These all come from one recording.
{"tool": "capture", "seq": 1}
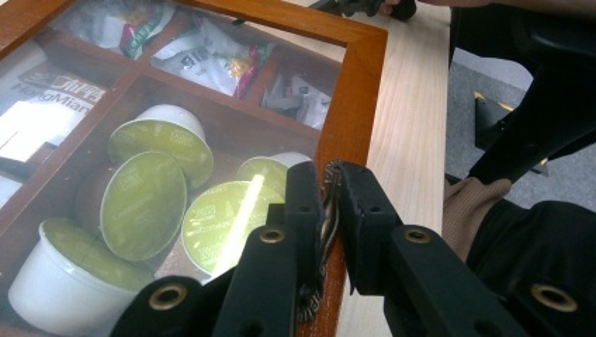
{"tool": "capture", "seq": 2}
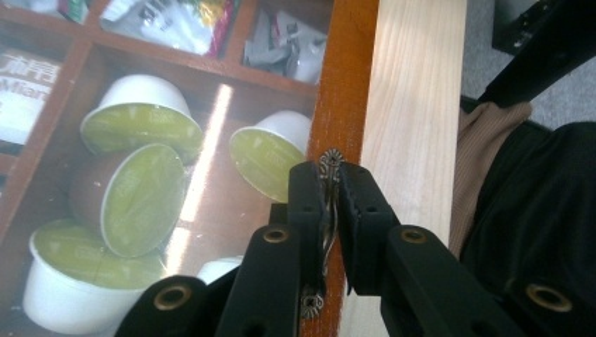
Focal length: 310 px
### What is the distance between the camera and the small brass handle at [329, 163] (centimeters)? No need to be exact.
approximately 12 cm

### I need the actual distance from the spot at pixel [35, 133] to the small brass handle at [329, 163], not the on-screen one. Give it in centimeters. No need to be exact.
approximately 12 cm

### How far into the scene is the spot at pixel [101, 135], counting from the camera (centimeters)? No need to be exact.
approximately 13 cm

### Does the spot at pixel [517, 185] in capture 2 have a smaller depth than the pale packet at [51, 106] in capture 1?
no

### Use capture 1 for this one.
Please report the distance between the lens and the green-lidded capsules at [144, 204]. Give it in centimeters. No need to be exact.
approximately 12 cm

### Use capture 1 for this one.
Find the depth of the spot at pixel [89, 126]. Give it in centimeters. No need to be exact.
approximately 14 cm

